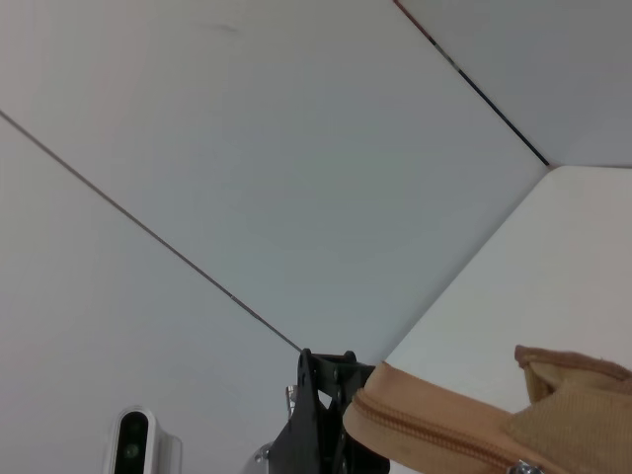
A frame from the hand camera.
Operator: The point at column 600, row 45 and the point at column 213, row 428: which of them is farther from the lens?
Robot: The point at column 213, row 428.
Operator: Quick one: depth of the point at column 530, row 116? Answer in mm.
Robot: About 725 mm.
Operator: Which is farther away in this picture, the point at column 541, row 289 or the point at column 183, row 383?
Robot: The point at column 183, row 383.
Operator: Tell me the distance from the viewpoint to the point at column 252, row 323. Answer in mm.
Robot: About 742 mm.
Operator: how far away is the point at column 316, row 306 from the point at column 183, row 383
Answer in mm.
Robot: About 188 mm.
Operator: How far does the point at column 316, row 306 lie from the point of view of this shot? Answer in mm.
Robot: About 758 mm.
